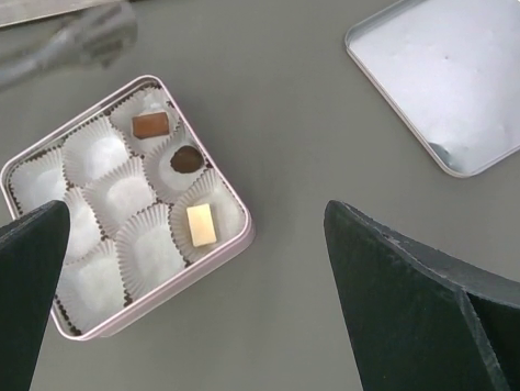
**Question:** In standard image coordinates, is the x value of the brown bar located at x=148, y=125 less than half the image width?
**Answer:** yes

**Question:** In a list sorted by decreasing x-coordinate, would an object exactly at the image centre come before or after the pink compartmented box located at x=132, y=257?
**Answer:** before

